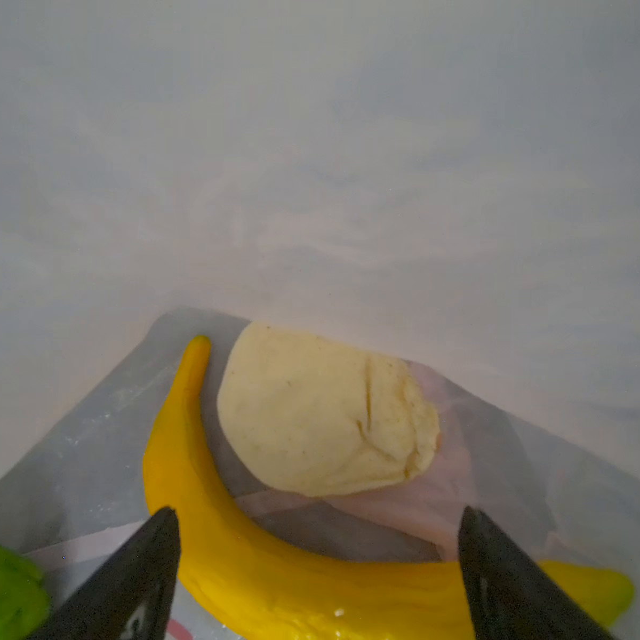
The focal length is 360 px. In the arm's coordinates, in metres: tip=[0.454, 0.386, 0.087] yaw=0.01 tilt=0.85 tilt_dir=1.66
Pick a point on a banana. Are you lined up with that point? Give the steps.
Banana: pixel (277, 592)
Where the gripper would land if it went straight down: (332, 502)
Error right in the picture ≈ -0.018 m
Error up in the picture ≈ -0.026 m
Picture right, in the arm's axes = (cos(yaw), sin(yaw)) = (cos(0.01), sin(0.01)) = (1.000, 0.010)
Picture up, in the arm's axes = (-sin(yaw), cos(yaw)) = (-0.010, 1.000)
Move = error right × picture right + error up × picture up = -0.018 × (1.000, 0.010) + (-0.026) × (-0.010, 1.000) = (-0.018, -0.026) m
New position = tip + move = (0.454, 0.386) + (-0.018, -0.026) = (0.436, 0.360) m
Distance to move = √((-0.018)² + (-0.026)²) = 0.032 m
Lined up (within 0.02 m)? 0.032 ≥ 0.02, so no
